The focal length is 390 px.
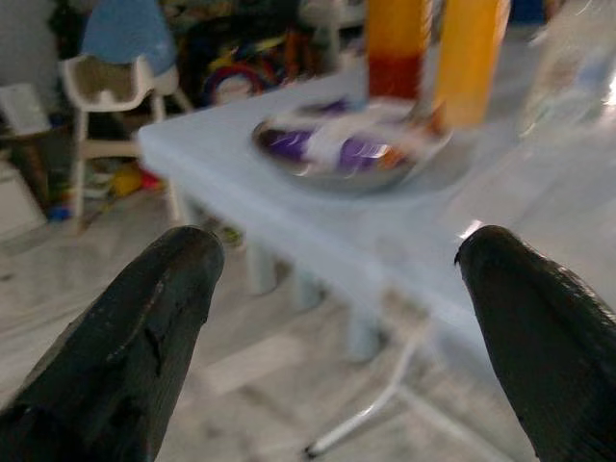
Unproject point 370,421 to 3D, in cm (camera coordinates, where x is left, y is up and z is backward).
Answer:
(-13.9, -43.2, -87.1)

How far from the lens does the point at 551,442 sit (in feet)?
0.225

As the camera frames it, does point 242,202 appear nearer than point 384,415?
Yes

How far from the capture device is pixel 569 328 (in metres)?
0.064

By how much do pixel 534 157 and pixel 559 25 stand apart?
0.105 m

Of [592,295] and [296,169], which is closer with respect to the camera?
[592,295]

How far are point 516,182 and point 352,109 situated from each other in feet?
0.512

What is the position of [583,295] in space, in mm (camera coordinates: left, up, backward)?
(-48, -12, -68)

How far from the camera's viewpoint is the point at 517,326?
7.7 centimetres

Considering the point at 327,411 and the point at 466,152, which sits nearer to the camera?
the point at 466,152

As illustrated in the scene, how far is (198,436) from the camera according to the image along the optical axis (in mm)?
869

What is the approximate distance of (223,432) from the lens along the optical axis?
873 mm

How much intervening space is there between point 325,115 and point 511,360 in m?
0.316

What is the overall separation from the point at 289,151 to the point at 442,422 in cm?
66.6

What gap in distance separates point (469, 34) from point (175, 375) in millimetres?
388

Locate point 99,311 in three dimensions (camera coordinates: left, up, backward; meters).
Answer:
(0.034, -0.014, -0.063)

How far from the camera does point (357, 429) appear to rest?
859 mm

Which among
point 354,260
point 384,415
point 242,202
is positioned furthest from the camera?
point 384,415

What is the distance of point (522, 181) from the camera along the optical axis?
29.8cm

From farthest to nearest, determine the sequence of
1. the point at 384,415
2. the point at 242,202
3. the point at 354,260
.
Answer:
the point at 384,415 → the point at 242,202 → the point at 354,260

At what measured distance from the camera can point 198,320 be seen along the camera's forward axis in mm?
89

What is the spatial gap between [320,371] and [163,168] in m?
0.719

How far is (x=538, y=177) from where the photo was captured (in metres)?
0.300
